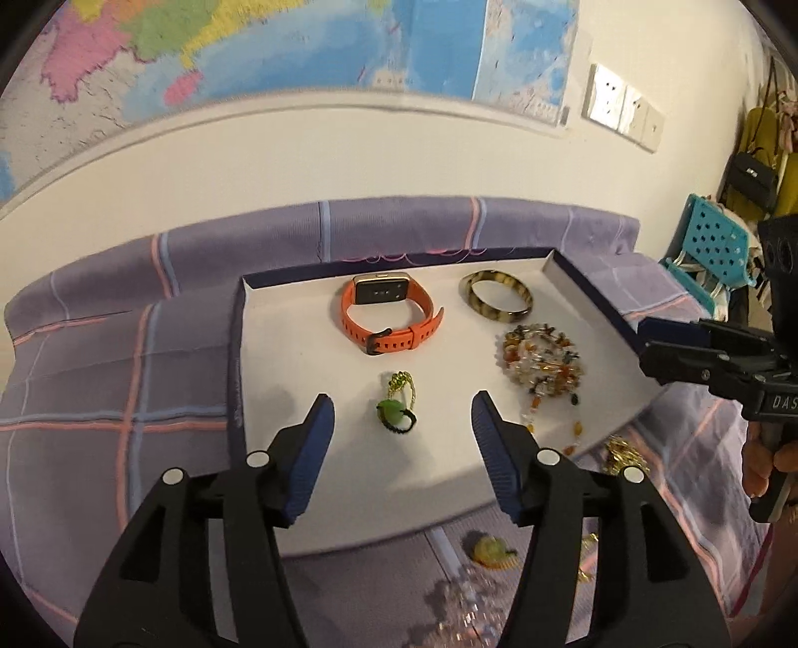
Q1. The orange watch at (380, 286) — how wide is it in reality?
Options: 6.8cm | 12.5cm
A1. 6.8cm

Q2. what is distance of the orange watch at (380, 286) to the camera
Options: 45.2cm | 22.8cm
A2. 22.8cm

